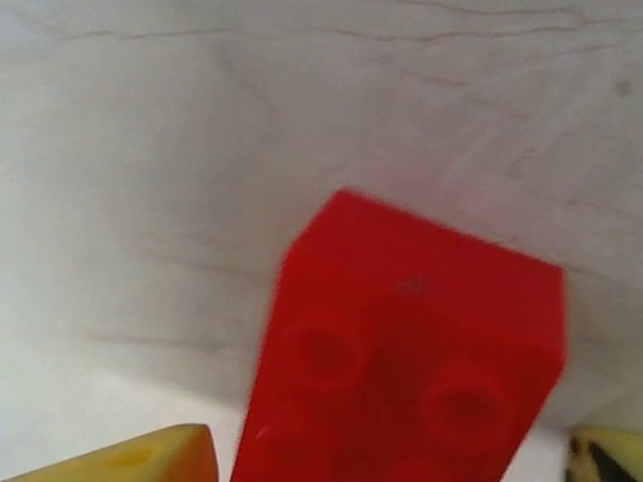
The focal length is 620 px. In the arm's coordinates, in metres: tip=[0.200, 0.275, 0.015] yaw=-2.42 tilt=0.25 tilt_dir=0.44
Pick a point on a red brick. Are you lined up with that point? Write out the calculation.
Red brick: pixel (409, 395)
Spot straight below the gripper: (395, 456)
Error right in the picture ≈ 0.005 m
Error up in the picture ≈ 0.025 m
Picture right, in the arm's axes = (cos(yaw), sin(yaw)) = (cos(-2.42), sin(-2.42)) = (-0.751, -0.661)
Picture up, in the arm's axes = (-sin(yaw), cos(yaw)) = (0.661, -0.751)
Move = error right × picture right + error up × picture up = 0.005 × (-0.751, -0.661) + 0.025 × (0.661, -0.751) = (0.013, -0.022) m
Goal = tip + move = (0.200, 0.275) + (0.013, -0.022) = (0.213, 0.253) m
Distance to move = √(0.013² + (-0.022)²) = 0.026 m
Lined up (within 0.02 m)? 0.026 ≥ 0.02, so no
